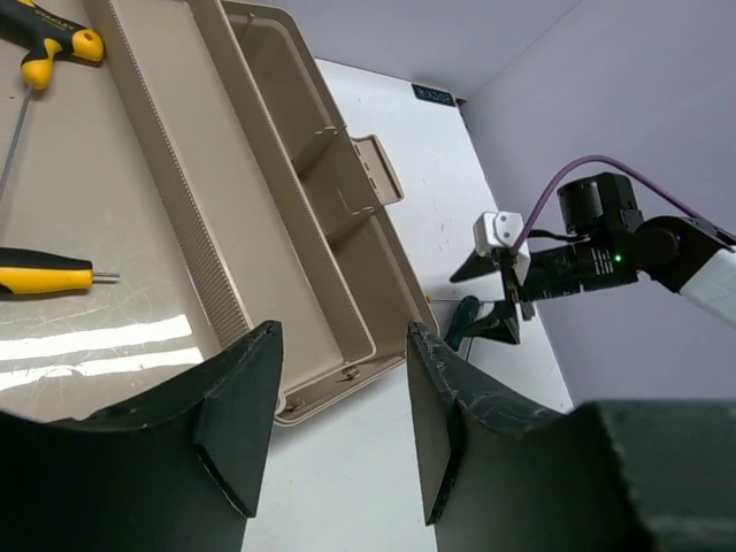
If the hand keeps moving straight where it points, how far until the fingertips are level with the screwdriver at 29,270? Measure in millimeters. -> Looks like 53 mm.
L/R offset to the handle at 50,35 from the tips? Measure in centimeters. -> Maybe 17.2 cm left.
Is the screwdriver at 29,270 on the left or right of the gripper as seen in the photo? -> Should be left.
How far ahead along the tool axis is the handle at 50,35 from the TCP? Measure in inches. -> 7.3 in forward.
